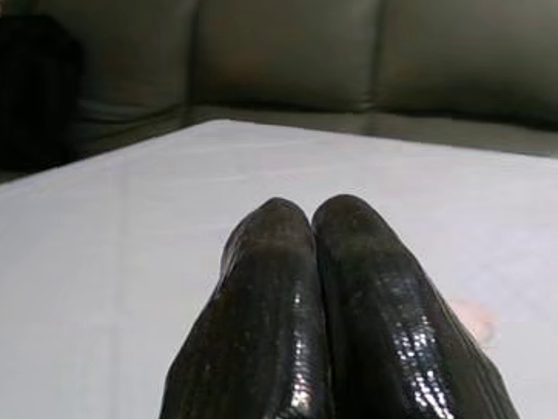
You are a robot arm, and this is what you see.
(1) how far away is the surface at (x=96, y=264) from the camera in this shot
Solution: approx. 37.7 cm
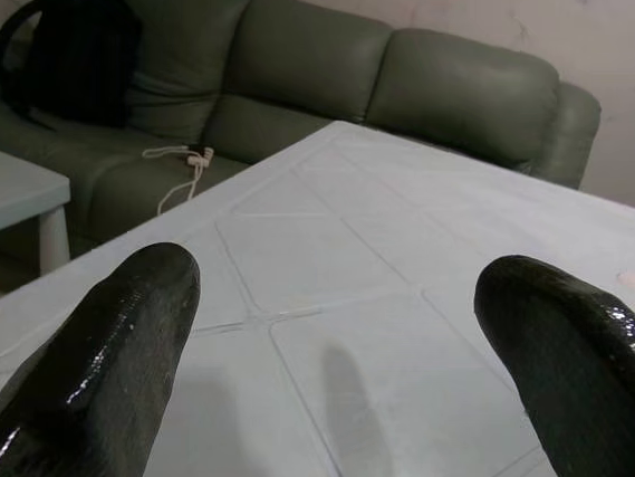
(2) how far away is the surface at (x=336, y=256) from the camera in this shot
Solution: approx. 31.7 cm
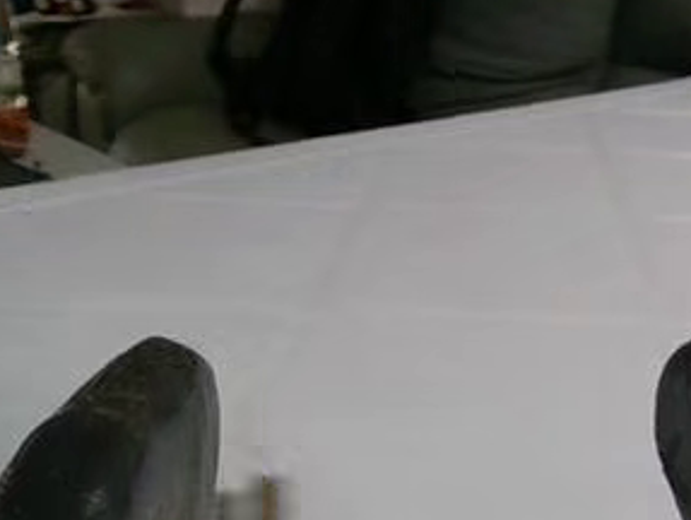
(3) how far away is the surface at (x=323, y=244) from the camera in this shot
Solution: approx. 36.0 cm
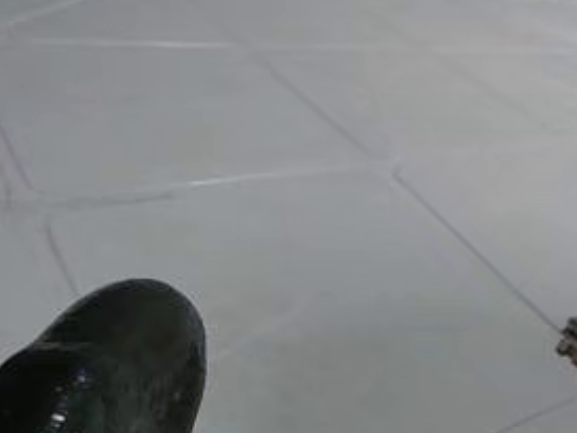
(4) how far away is the surface at (x=356, y=374) from the camera in this shot
Solution: approx. 18.9 cm
